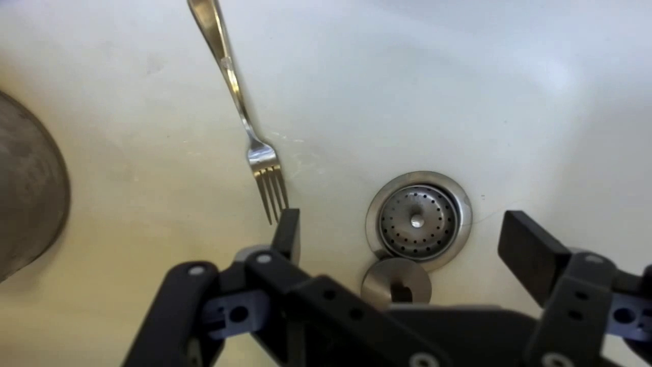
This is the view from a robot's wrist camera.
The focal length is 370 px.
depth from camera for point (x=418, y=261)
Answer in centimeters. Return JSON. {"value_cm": 39.2}
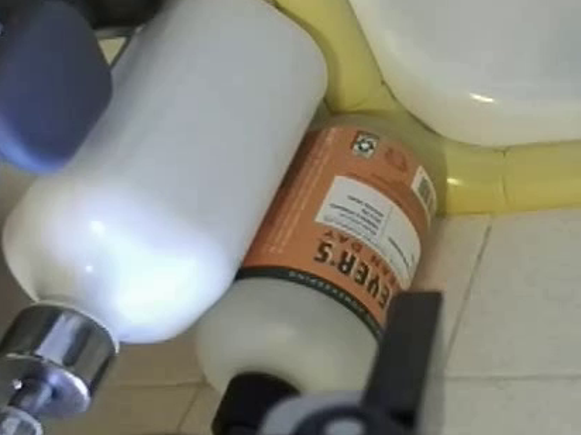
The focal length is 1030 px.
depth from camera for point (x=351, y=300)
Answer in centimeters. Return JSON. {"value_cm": 37.0}
